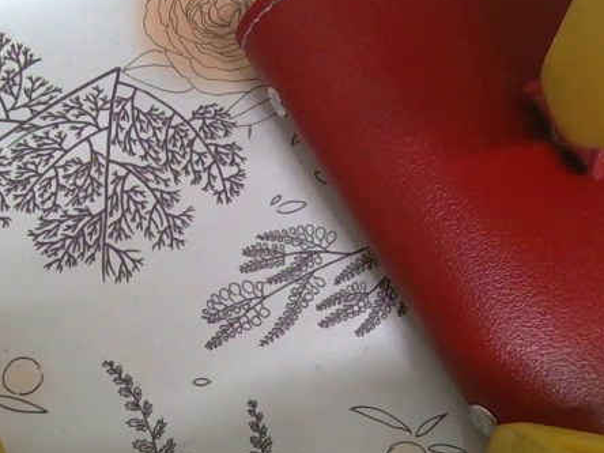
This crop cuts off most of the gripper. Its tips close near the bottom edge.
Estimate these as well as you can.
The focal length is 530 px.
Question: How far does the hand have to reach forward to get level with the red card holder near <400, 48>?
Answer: 3.9 cm

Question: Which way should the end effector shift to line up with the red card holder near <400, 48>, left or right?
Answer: right

